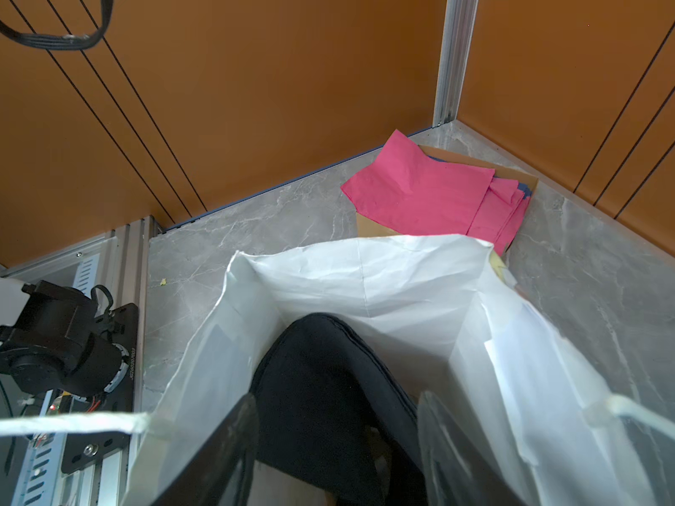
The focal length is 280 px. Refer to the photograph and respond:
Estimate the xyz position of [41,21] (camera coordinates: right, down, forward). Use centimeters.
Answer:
(-38.9, -28.5, 36.7)

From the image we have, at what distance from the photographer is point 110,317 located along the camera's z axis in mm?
440

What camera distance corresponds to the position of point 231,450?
2.92 inches

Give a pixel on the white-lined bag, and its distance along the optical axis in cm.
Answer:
[380,280], 13.8 cm

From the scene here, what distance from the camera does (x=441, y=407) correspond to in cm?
8.4

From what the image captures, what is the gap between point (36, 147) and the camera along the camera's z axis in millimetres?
450

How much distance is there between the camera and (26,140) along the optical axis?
17.28 inches

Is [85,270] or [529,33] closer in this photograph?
[529,33]

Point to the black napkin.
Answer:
(327,377)

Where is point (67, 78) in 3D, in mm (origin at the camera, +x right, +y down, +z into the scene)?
(-397, -240, 412)

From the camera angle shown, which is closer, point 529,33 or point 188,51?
point 188,51

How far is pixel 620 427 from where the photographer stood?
0.240ft

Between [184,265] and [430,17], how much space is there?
651 millimetres

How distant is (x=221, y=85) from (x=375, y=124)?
343mm

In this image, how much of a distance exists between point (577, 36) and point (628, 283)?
343 millimetres

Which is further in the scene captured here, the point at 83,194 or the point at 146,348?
the point at 83,194

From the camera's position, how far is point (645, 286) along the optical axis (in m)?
0.37

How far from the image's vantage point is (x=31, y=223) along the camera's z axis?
0.52 metres

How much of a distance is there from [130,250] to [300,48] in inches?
18.68
